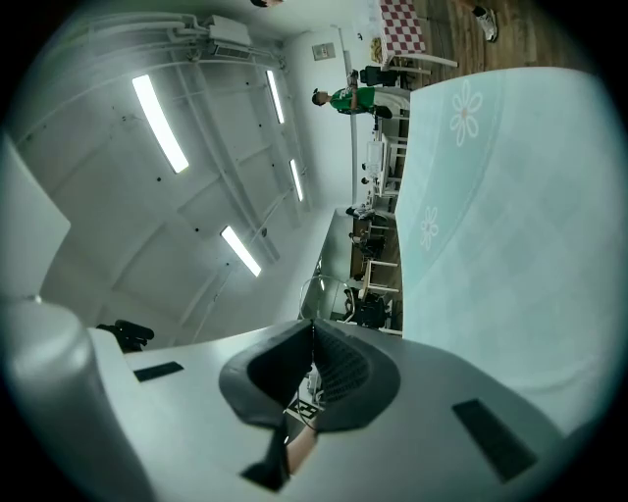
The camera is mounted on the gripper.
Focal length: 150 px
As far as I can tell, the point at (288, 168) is 3.89m from the camera.
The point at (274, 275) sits 3.93m from the camera.
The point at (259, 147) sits 3.04m from the camera.
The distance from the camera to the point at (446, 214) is 0.32m.
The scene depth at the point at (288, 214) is 4.75m.
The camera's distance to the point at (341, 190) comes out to 4.86m.
